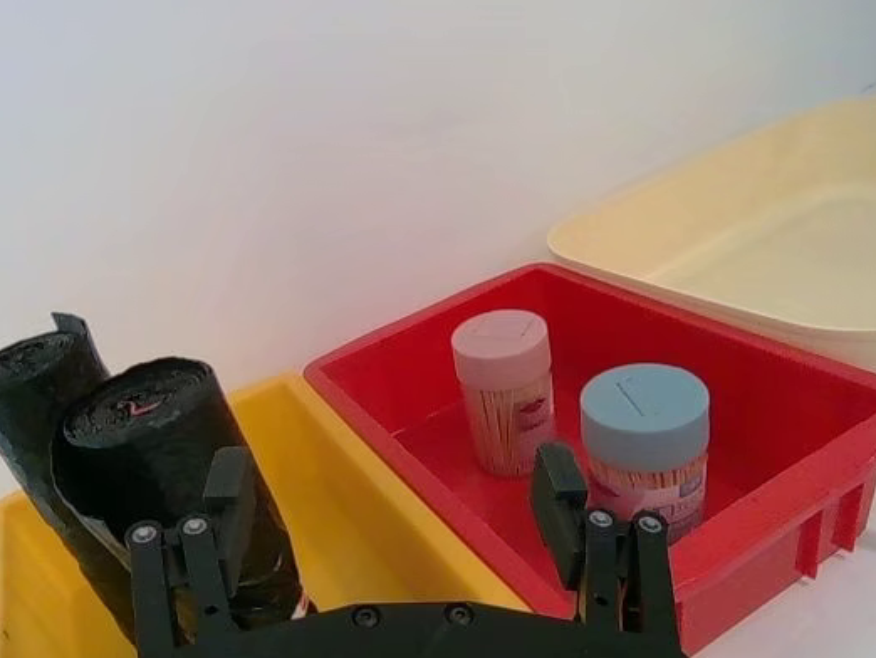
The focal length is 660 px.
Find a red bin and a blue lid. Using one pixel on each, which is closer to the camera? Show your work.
Red bin: pixel (789, 361), depth ≈ 31.7 cm
Blue lid: pixel (643, 440), depth ≈ 27.1 cm
Depths: 27.1 < 31.7
Closer: blue lid
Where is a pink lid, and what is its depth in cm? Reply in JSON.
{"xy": [500, 343], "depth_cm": 36.1}
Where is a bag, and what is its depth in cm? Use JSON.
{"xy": [160, 447], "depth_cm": 18.6}
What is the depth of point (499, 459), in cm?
38.7
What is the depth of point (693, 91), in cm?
57.3
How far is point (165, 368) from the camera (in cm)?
21.0
